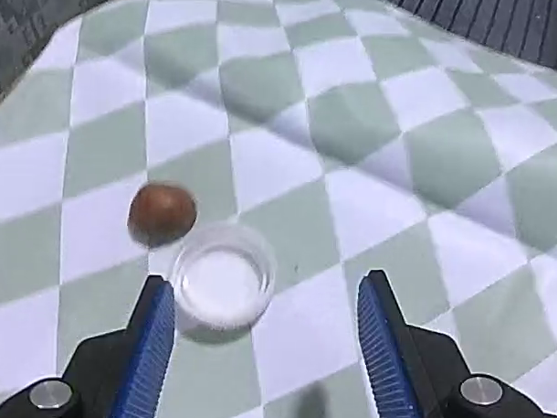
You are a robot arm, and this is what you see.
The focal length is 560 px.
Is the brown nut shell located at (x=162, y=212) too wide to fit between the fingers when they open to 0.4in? Yes
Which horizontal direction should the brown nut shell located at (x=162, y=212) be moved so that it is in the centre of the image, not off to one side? Right
